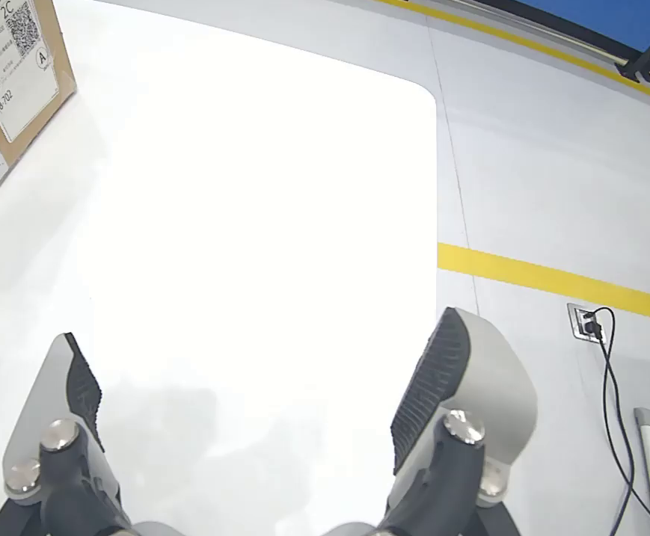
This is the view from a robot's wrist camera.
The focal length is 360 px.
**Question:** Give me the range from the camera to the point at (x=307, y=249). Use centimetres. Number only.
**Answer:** 28.1

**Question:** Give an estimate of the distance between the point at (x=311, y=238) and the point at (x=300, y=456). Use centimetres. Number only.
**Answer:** 15.5

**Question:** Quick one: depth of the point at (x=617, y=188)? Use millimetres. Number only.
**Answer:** 1551

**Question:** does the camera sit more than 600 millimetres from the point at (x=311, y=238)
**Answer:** No.

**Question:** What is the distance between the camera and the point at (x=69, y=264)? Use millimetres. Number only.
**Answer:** 226

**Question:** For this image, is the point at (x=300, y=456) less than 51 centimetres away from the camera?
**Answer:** Yes.

